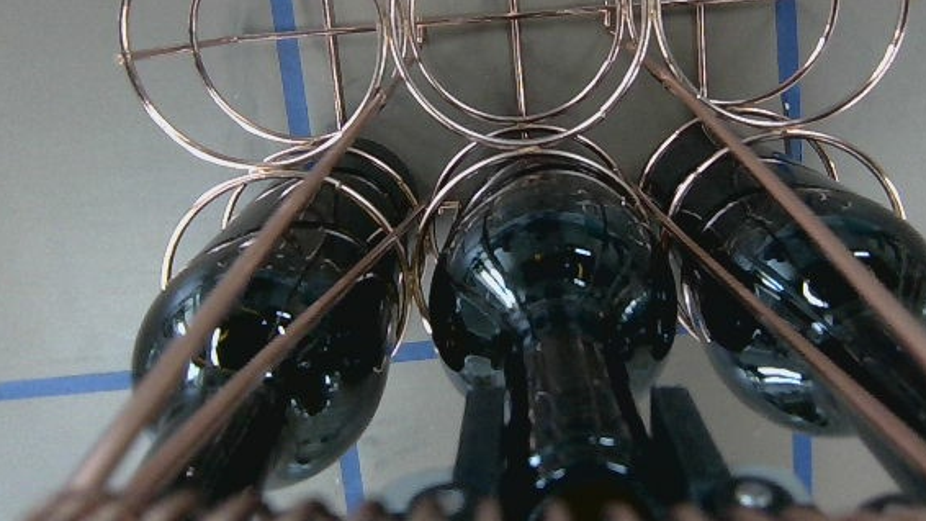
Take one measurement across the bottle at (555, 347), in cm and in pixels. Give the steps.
Real size ≈ 6.2 cm
Endpoints: (468, 382), (675, 299)
Apparent size = √((675 − 468)² + (382 − 299)²) = 223 px
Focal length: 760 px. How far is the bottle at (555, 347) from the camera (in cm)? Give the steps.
Distance = focal length × real size / apparent size = 760 × 6.2 / 223 = 21.1 cm
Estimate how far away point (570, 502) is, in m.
0.12
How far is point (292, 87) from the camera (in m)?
0.36
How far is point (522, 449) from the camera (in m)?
0.14
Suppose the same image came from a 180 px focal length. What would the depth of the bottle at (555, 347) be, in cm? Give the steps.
Distance = focal length × real size / apparent size = 180 × 6.2 / 223 = 5.0 cm
